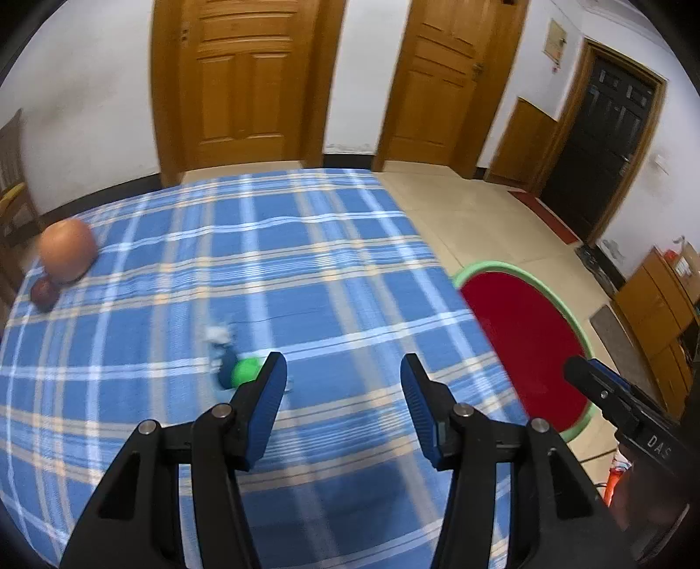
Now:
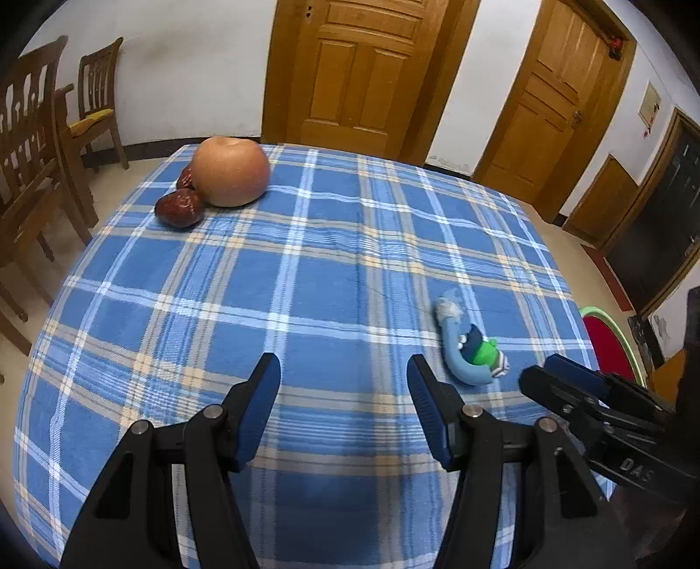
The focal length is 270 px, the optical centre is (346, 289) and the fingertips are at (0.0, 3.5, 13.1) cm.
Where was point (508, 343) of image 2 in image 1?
[306, 350]
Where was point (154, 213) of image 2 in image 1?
[30, 301]
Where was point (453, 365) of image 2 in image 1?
[212, 390]
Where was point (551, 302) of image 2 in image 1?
[394, 279]
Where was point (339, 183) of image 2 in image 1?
[155, 224]
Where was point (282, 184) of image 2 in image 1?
[111, 244]
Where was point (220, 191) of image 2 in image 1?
[59, 271]
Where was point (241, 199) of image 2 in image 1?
[77, 272]
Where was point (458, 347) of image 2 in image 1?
[212, 371]
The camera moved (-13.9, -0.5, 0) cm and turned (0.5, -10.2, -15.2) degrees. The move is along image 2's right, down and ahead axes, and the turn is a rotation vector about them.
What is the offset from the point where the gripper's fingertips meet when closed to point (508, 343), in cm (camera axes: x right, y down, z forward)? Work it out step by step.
Match in image 1: (306, 350)
Lens distortion: too large to triangulate
Depth by eye ~ 19.0 cm
Right of the camera ~ 13.3 cm
Down from the camera ~ 4.5 cm
From the fingertips = (right, down, depth) - fingertips = (13.3, 4.5, 19.0) - (0.0, 3.5, 13.1) = (13.3, 1.0, 5.9) cm
Is that point where the fingertips would close? no
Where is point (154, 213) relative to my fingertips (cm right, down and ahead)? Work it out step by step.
Match in image 1: (30, 301)
Lens distortion: too large to triangulate
Depth by eye ~ 19.2 cm
Right of the camera ~ -17.5 cm
Down from the camera ~ -6.9 cm
From the fingertips = (right, down, depth) - fingertips = (-17.5, -6.9, 19.2) - (0.0, 3.5, 13.1) = (-17.5, -10.4, 6.1) cm
Is that point where the fingertips would close? no
